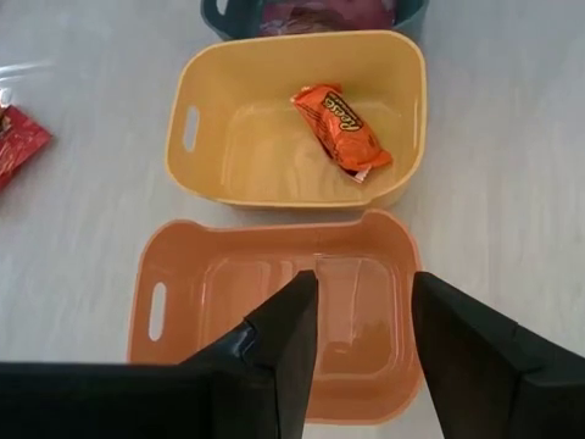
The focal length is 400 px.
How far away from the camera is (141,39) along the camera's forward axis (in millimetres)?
368

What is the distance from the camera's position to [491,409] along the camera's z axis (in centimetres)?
6.1

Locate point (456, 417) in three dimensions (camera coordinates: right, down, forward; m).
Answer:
(0.032, 0.039, 0.074)

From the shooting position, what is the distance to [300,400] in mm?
80

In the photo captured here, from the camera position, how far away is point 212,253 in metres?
0.263

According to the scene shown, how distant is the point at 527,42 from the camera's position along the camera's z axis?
0.888ft

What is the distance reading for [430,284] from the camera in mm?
92

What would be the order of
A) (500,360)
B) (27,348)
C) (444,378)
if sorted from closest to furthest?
(500,360), (444,378), (27,348)

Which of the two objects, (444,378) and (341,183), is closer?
(444,378)

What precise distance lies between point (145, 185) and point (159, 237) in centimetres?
10.2

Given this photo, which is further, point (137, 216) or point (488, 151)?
point (137, 216)

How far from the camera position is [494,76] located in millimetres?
270

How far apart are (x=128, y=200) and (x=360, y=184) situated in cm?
18.3

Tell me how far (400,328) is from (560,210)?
0.405ft

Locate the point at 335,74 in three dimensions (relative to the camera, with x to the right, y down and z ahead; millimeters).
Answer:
(29, -97, 265)

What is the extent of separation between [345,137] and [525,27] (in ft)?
0.521

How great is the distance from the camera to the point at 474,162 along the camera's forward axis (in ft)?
0.840

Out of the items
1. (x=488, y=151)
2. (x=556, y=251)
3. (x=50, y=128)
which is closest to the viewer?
(x=556, y=251)

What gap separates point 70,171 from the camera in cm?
34.3

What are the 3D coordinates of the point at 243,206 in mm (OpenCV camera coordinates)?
(-31, -8, 251)

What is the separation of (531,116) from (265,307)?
0.255 metres

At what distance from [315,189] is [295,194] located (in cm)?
1.4

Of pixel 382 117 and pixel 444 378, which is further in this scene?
pixel 382 117
